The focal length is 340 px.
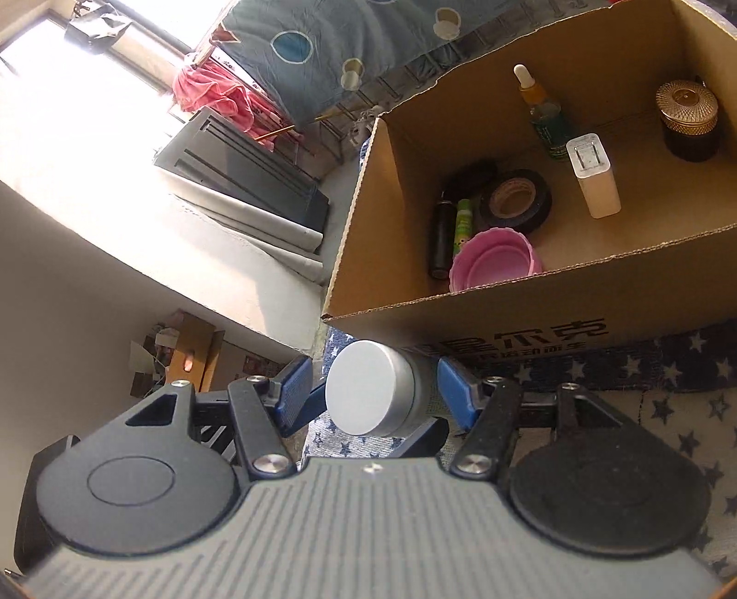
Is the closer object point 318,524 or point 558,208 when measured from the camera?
point 318,524

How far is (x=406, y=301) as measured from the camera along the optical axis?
293 mm

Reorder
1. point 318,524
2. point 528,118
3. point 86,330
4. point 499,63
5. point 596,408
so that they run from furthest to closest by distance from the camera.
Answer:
point 86,330
point 528,118
point 499,63
point 596,408
point 318,524

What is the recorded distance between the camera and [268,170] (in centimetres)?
145.6

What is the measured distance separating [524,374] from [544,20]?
191.7 cm

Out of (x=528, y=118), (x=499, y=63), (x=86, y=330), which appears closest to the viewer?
(x=499, y=63)

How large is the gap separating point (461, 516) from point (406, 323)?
0.523ft

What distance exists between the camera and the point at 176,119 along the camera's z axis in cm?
178.2

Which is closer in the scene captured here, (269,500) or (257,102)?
(269,500)

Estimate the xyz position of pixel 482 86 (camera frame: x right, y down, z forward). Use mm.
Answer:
(101, -183, 271)

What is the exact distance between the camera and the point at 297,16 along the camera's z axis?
4.517 ft

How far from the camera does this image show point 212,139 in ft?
4.128

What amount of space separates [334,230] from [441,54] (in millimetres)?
1134

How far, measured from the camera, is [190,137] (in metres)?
1.182

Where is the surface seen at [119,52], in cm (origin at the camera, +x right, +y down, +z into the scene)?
(-177.7, -162.2, 149.6)

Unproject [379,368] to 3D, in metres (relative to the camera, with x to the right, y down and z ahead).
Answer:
(0.003, 0.044, 0.180)

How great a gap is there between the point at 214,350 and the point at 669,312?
1215 mm

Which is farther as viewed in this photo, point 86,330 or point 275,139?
point 275,139

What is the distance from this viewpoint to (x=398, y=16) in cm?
134.4

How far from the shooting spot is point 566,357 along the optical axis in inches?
8.33

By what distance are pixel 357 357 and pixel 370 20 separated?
181.2cm

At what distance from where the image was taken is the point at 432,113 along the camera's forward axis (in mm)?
311

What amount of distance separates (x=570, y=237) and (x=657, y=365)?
128 mm
